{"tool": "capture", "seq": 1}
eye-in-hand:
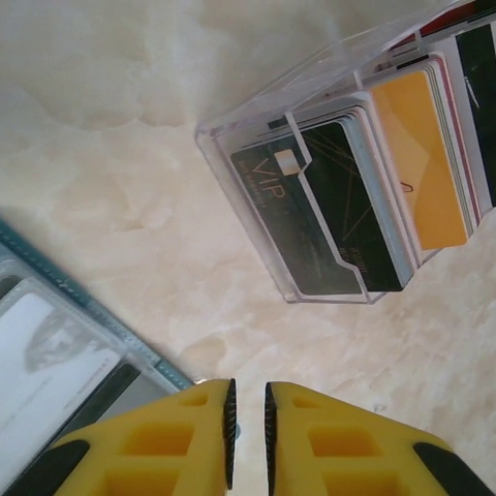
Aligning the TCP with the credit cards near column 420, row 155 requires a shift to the right.
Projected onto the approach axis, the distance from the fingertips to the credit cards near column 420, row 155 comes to eleven centimetres.
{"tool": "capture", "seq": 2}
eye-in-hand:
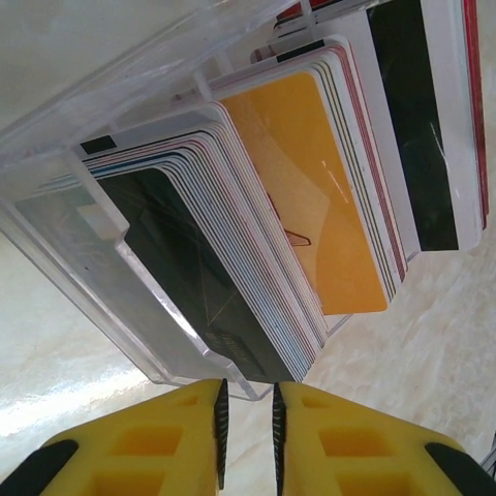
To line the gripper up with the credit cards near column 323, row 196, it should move two centimetres right and four centimetres up.
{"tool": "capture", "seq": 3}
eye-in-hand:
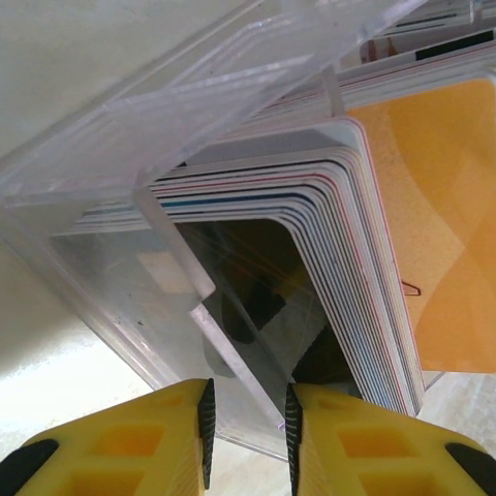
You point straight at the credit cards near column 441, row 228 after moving four centimetres right and four centimetres up.
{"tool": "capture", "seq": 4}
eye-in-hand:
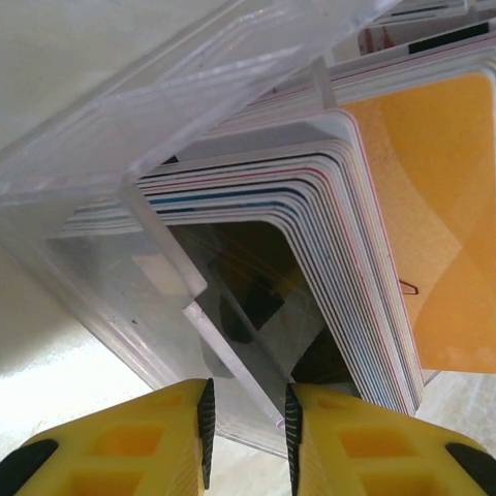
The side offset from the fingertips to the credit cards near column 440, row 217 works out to four centimetres right.
